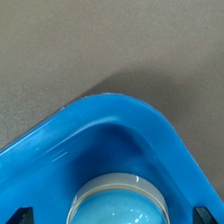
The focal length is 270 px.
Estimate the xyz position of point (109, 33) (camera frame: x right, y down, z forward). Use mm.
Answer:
(-1, -43, 150)

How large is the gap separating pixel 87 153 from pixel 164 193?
0.06 metres

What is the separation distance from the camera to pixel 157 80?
6.07 inches

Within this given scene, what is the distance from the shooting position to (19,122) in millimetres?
168

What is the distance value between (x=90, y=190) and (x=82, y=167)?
0.62 inches

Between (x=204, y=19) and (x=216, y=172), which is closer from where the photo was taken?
(x=204, y=19)

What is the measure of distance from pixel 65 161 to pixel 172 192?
0.07m

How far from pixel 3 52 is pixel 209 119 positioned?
4.93 inches

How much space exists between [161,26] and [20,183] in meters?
0.13

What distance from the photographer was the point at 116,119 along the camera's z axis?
0.421 feet

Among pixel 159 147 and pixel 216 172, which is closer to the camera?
pixel 159 147

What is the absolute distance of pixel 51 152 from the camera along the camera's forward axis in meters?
0.17

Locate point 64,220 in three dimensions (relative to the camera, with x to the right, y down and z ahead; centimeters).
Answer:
(-3.1, 7.2, 18.1)

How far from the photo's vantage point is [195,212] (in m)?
0.14

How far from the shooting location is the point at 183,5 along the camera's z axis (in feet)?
0.47

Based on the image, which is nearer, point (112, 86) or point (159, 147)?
point (159, 147)

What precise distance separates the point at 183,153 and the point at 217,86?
0.160 ft

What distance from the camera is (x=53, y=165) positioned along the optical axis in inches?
6.75

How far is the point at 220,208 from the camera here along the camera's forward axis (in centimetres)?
13.7

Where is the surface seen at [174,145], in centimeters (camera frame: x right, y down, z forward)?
(3.0, 1.6, 12.9)

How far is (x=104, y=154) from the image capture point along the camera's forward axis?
0.547 feet
